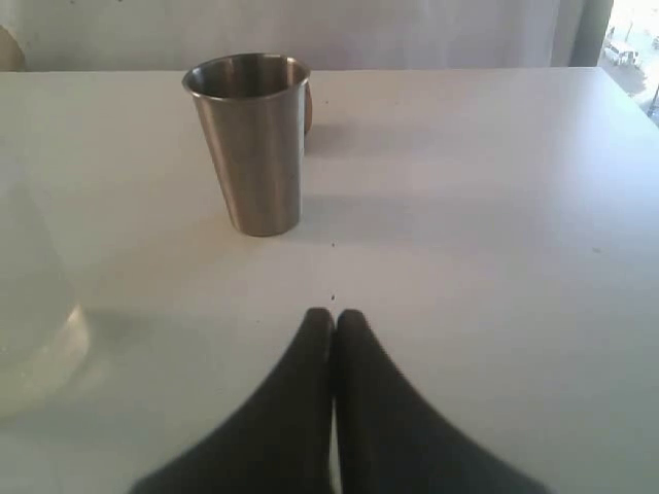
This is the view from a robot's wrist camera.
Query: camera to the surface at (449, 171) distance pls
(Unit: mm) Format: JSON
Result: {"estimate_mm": 481}
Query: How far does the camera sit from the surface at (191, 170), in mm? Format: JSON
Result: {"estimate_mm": 504}
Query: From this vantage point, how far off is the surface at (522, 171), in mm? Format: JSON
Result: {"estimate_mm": 475}
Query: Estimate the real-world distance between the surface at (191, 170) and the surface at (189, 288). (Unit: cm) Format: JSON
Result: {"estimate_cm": 17.7}
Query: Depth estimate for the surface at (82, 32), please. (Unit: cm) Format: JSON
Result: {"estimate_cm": 74.3}
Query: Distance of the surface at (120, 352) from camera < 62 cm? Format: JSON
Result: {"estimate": true}
